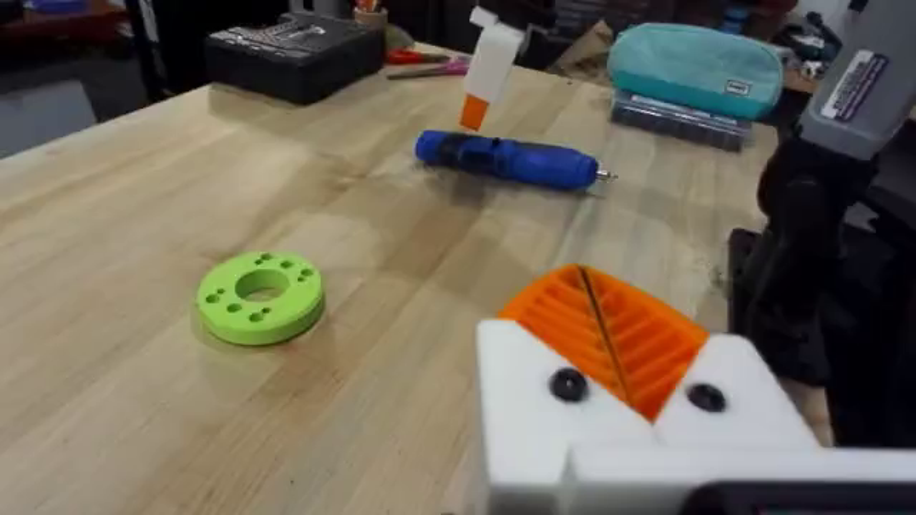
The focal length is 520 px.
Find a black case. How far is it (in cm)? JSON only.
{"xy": [294, 57], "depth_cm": 67.7}
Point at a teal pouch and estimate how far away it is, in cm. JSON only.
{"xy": [693, 65], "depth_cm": 72.8}
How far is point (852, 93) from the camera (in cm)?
34.3
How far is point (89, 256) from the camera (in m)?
0.42
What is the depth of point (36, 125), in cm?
126.8
